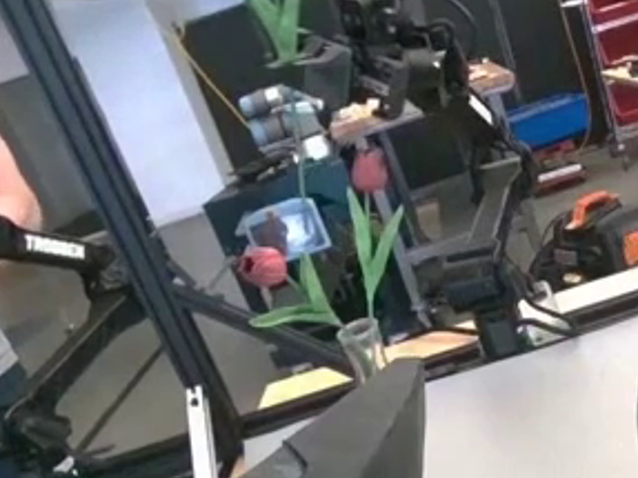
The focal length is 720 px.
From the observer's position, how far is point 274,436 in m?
0.899

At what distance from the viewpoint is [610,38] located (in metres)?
4.063

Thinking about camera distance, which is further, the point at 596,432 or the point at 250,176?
the point at 250,176

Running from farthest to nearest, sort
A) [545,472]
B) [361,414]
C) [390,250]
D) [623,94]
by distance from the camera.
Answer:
[623,94]
[390,250]
[545,472]
[361,414]

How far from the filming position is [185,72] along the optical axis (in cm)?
525.0

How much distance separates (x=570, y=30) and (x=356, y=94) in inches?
161.58

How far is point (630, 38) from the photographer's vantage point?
13.208ft

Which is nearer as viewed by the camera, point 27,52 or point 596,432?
point 596,432

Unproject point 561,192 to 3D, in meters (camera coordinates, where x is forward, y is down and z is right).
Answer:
(4.059, -0.277, 1.420)

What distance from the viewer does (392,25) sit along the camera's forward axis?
2.394 feet

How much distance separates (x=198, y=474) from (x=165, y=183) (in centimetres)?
464.2

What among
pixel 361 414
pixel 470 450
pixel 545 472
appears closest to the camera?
pixel 361 414

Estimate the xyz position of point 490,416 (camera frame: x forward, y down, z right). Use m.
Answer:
(0.757, 0.193, 0.185)

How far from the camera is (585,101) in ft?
13.905

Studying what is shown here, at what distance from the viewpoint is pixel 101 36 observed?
5.318 meters

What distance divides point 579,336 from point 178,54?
4.787 m

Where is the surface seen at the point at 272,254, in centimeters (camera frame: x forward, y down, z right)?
(63.2, 1.4, -3.6)

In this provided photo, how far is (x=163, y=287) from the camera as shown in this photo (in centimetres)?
86.6

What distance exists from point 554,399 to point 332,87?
15.59 inches

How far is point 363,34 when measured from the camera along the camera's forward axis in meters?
0.731

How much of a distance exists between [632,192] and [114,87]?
11.673 ft

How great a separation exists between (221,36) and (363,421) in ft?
17.187
